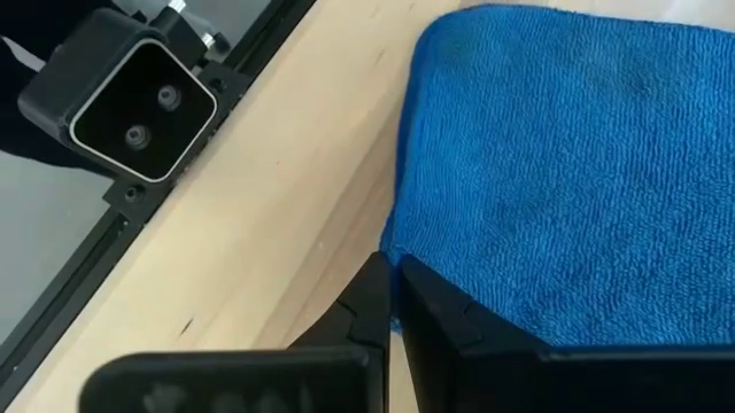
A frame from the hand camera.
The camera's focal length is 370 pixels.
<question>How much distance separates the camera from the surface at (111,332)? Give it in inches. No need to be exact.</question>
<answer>6 in</answer>
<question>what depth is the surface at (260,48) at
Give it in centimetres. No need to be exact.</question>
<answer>17 cm</answer>
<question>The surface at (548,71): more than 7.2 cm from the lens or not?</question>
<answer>yes</answer>
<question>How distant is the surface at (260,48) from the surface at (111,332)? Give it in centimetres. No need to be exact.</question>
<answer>14 cm</answer>
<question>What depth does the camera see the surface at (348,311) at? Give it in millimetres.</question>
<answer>69 mm</answer>
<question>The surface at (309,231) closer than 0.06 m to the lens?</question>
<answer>no</answer>
